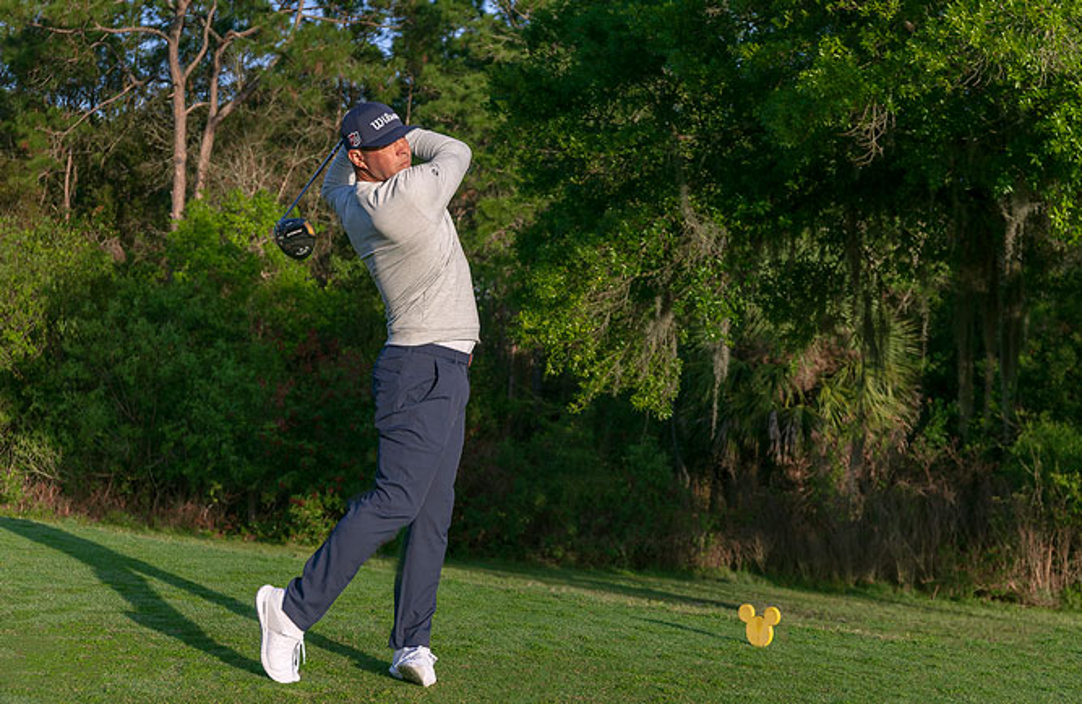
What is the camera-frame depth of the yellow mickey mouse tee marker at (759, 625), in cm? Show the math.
Edge pixels: (753, 605), (753, 646)
Physical span across the view ≈ 20.4 cm
Span in the image = 646 − 605 = 41 px
Focal length ≈ 1160 px
Distance = focal length × physical span / span in the image = 1160 × 20.4 / 41 = 577.2 cm
